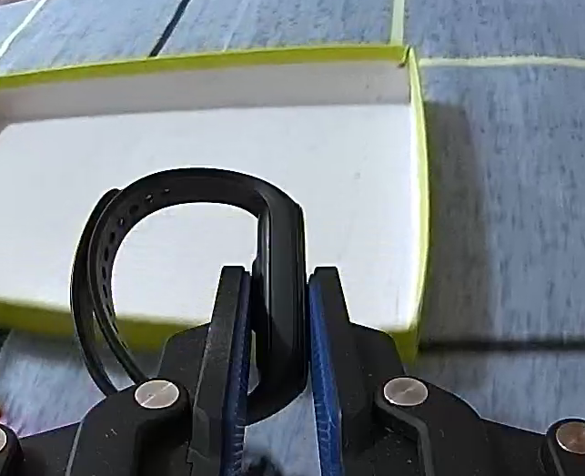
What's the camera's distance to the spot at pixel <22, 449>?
roughly 2.7 in
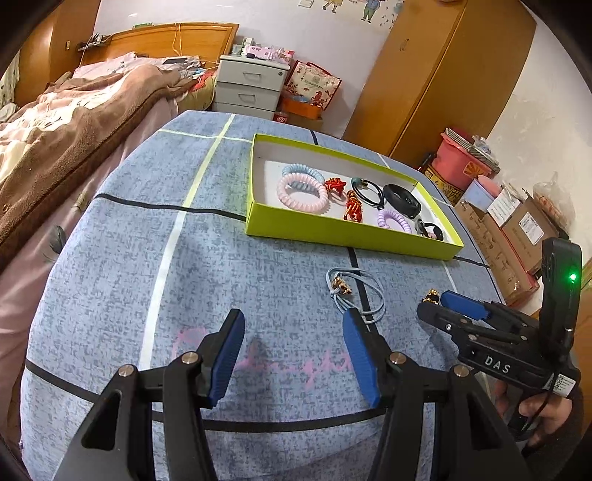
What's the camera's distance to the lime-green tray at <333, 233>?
roughly 7.6 in
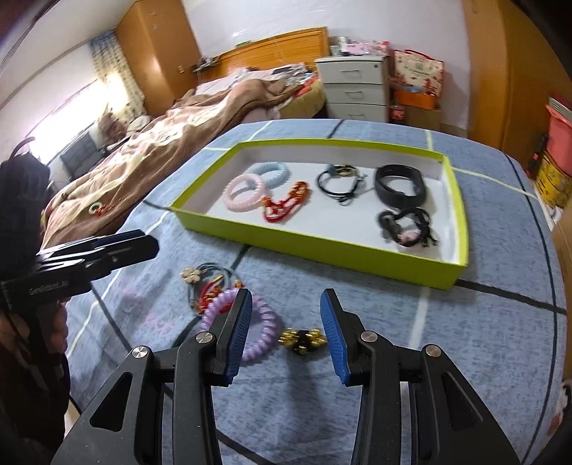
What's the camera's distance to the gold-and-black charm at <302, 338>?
roughly 5.0 in
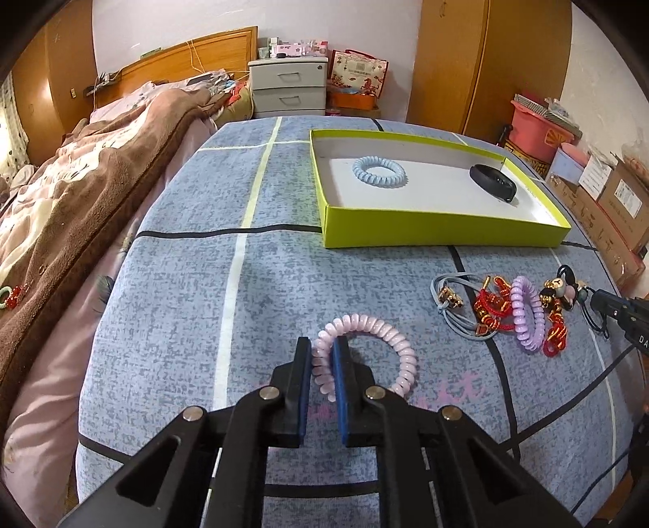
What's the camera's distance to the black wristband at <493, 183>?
roughly 8.7 in
